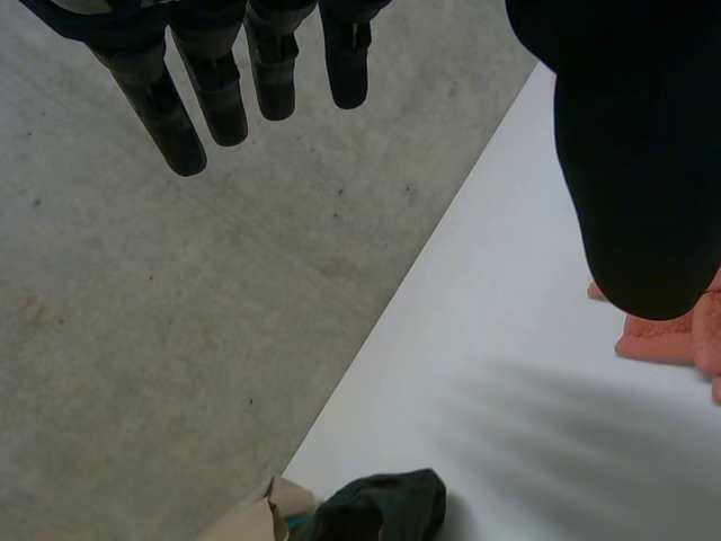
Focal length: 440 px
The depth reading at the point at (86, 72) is 24 inches.
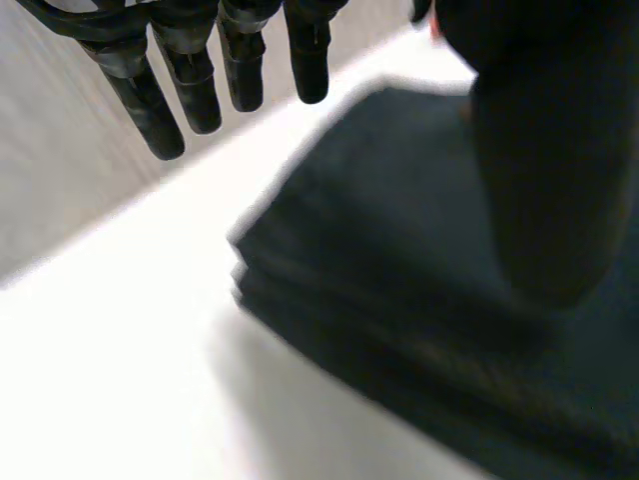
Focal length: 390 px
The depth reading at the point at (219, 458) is 7 inches.
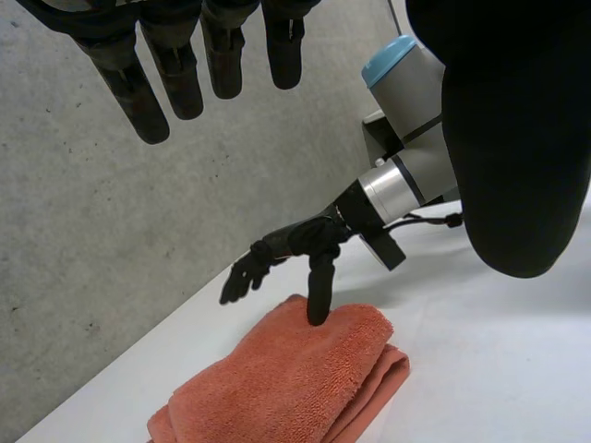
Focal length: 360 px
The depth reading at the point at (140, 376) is 21 inches.
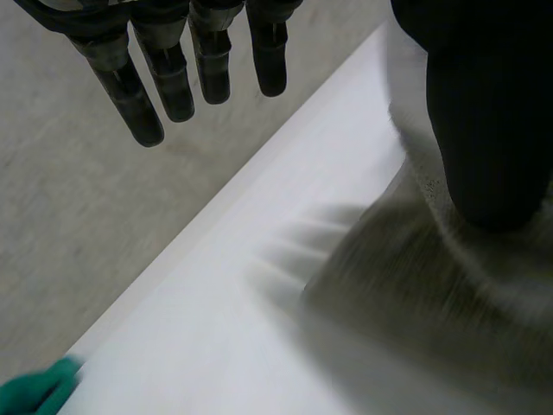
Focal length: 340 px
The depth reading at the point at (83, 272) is 22 inches.
